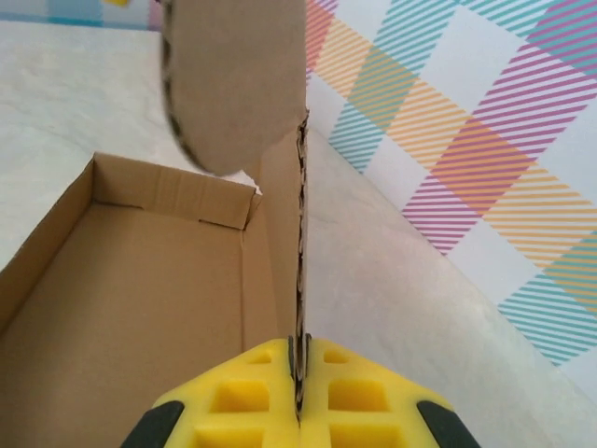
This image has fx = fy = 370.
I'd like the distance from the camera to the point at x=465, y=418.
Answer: It's 34.0 centimetres away.
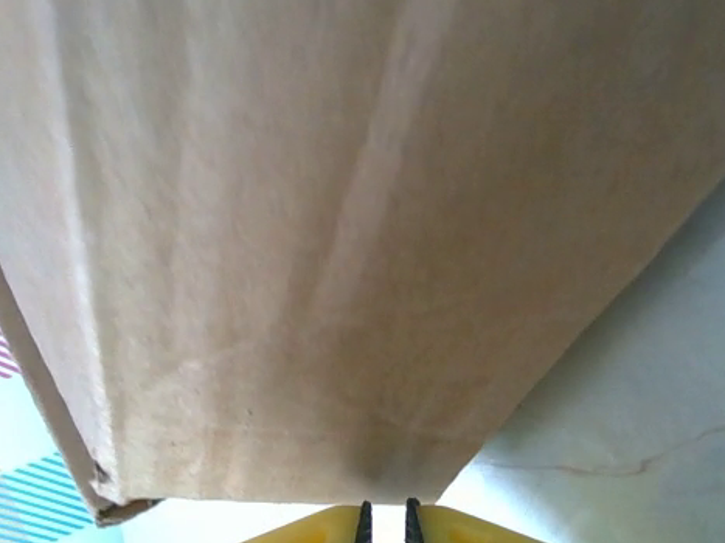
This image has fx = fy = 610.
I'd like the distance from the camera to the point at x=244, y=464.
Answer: It's 8.9 centimetres away.
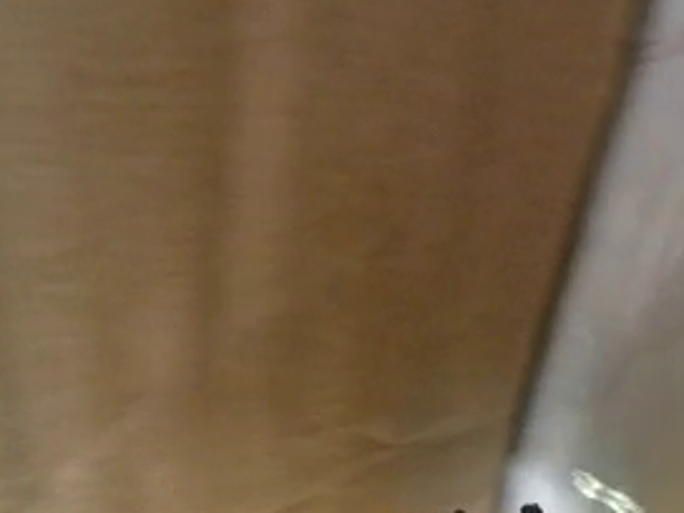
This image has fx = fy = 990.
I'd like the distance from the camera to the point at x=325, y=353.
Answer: It's 8.0 centimetres away.
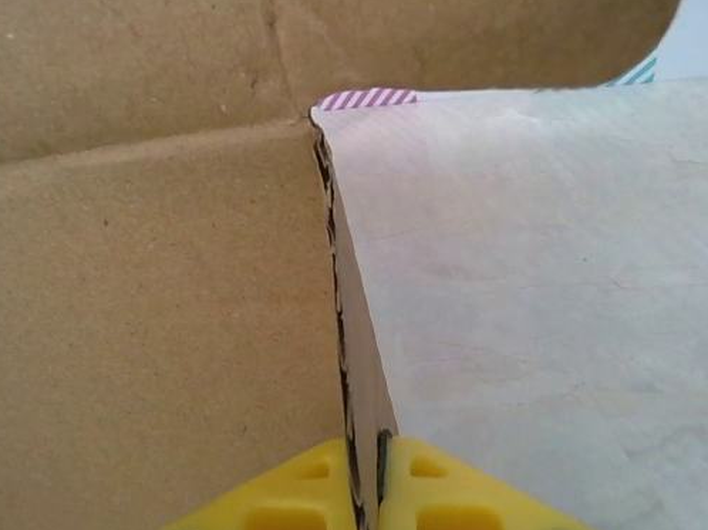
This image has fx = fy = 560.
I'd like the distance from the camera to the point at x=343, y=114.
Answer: It's 47.2 centimetres away.
